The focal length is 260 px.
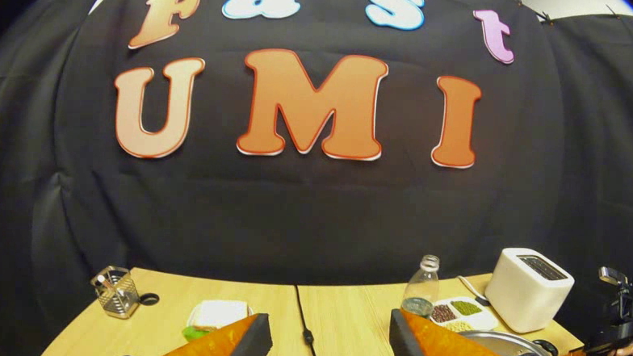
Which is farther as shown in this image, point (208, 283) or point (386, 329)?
point (208, 283)

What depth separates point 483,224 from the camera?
2.068 feet

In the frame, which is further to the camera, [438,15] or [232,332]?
[438,15]

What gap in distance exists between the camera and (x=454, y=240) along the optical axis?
0.64 m

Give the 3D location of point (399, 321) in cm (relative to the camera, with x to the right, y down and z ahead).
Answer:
(4.5, 8.7, 11.4)

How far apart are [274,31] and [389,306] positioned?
808 millimetres

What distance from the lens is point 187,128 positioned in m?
0.59

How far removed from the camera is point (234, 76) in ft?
1.86

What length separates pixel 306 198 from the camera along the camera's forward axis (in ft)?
2.11

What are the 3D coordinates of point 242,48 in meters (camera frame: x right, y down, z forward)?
(-0.185, -0.374, 0.556)

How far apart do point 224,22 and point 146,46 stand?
0.816ft

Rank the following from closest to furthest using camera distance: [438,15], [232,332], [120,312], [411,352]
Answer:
[411,352] < [232,332] < [120,312] < [438,15]

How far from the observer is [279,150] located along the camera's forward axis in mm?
618

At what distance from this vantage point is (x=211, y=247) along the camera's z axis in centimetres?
65.6

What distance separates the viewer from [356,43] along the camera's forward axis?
1.862 feet

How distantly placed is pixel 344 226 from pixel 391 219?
128 mm

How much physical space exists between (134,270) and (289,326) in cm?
50.3
